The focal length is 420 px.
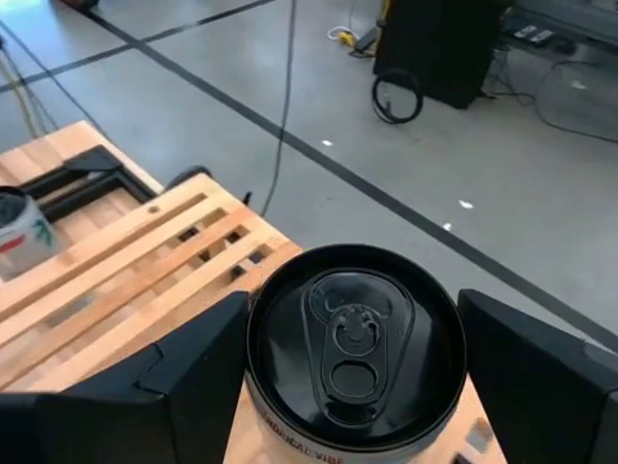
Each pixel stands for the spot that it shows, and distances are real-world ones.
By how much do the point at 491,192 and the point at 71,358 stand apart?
6.241 ft

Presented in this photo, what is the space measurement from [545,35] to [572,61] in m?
0.231

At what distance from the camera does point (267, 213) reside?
172.2 centimetres

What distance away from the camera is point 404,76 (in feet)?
7.125

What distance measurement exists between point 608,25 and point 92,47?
2.900m

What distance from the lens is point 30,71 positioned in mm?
2387

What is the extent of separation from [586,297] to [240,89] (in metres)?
1.968

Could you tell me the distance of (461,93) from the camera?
7.539ft

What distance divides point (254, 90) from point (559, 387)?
246.9cm

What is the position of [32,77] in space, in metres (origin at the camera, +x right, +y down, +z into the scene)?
(-1.549, -0.864, 2.348)

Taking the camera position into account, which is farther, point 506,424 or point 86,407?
point 506,424

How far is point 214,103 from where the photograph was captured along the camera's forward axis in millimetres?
2252

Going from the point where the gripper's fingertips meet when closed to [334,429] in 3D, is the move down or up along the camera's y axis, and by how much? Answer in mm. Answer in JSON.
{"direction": "down", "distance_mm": 24}

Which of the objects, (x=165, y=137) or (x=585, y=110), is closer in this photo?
(x=165, y=137)

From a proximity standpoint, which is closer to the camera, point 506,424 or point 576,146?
point 506,424

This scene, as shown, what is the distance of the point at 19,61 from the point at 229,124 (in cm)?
141.0

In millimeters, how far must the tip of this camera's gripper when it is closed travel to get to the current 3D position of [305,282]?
15

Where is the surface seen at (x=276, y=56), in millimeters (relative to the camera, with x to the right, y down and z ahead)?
(-208, -1124, 2658)

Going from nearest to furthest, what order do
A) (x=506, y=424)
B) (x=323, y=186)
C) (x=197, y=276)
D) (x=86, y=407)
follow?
(x=86, y=407), (x=506, y=424), (x=197, y=276), (x=323, y=186)

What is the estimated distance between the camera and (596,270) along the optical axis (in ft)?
5.179

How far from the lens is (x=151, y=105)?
2.212 meters

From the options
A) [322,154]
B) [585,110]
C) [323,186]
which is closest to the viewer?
[323,186]

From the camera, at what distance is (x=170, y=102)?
88.21 inches

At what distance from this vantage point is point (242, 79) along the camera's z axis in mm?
2446

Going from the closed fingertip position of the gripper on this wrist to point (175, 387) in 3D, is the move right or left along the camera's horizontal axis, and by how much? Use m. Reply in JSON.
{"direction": "left", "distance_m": 0.033}

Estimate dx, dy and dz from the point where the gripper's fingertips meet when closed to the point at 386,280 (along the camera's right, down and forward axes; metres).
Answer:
(0.008, -0.006, 0.004)

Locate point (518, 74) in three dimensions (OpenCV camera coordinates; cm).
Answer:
(134.6, -101.4, 262.0)
